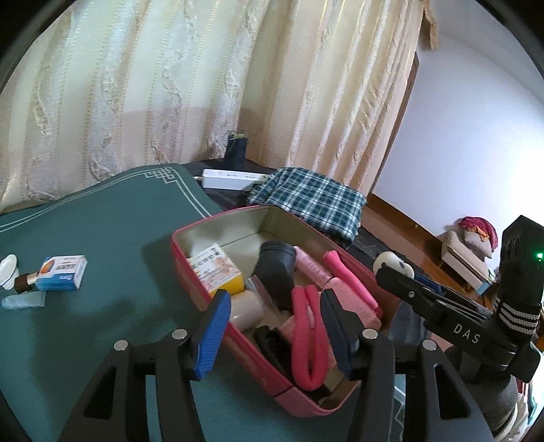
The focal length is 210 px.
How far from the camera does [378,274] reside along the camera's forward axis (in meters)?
0.159

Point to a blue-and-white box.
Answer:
(61, 271)

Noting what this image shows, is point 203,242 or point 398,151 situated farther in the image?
point 398,151

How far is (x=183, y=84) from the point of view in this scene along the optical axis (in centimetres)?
35.9

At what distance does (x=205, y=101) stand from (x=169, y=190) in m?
0.263

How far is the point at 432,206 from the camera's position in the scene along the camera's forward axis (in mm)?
1940

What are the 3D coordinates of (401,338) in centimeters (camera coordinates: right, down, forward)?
(18.5, 14.5, 23.8)

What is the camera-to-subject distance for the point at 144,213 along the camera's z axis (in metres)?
0.317

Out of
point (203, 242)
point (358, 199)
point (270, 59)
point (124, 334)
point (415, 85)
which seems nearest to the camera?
point (124, 334)

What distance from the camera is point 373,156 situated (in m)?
1.226

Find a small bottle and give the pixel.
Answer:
(24, 279)

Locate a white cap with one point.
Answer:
[8,266]

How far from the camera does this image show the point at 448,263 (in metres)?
1.629

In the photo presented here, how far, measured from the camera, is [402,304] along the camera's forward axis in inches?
11.52

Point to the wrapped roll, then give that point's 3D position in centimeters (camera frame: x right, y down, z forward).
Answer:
(245, 307), at (-2.7, 6.5, 18.8)

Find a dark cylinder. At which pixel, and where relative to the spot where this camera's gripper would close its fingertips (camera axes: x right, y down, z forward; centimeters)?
(275, 268), offset (0.1, 0.1, 11.4)

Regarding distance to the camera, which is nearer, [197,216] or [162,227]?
[162,227]

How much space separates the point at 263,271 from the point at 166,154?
0.429 metres

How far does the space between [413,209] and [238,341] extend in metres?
2.656

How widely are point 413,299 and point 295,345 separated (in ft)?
0.350

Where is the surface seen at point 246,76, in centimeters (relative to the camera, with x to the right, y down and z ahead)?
(-7.9, -45.6, 45.4)

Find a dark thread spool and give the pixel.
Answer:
(236,149)

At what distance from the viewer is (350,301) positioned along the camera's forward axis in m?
0.221
